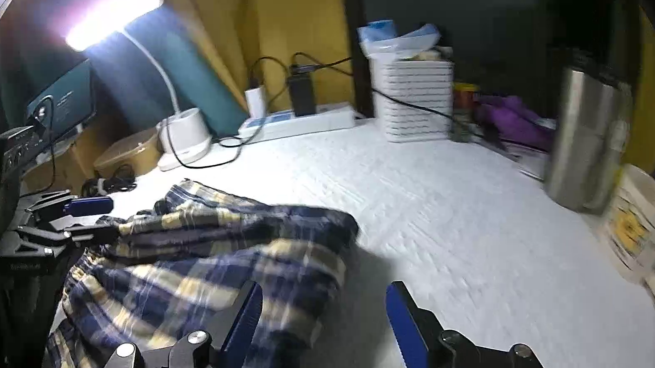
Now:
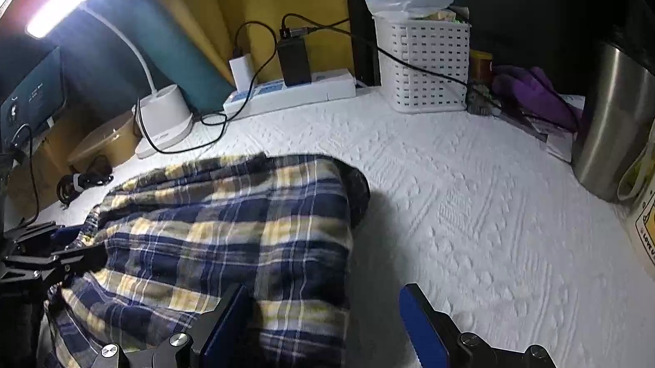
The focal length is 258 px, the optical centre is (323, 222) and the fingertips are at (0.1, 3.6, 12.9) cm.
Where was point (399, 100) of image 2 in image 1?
[389, 131]
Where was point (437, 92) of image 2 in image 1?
[422, 123]
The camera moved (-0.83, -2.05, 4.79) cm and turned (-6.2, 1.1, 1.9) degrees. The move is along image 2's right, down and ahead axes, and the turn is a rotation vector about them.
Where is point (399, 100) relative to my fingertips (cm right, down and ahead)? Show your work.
Same point in image 1: (389, 131)
Lens distortion: too large to triangulate
Depth by eye ≈ 26.4 cm
Right of the camera ≈ 8.9 cm
Down from the camera ≈ -14.1 cm
Offset = (right, down, depth) − fingertips = (8.9, -14.1, 26.4) − (0.1, 3.6, 12.9) = (8.8, -17.7, 13.5) cm
Would closing now pinch that exact spot? no
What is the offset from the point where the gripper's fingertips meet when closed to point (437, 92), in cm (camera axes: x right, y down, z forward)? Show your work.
Same point in image 1: (422, 123)
Lens distortion: too large to triangulate
Depth by eye ≈ 24.6 cm
Right of the camera ≈ 13.1 cm
Down from the camera ≈ -14.9 cm
Offset = (right, down, depth) − fingertips = (13.1, -14.9, 24.6) − (0.1, 3.6, 12.9) = (13.0, -18.5, 11.7) cm
Would closing now pinch that exact spot? no
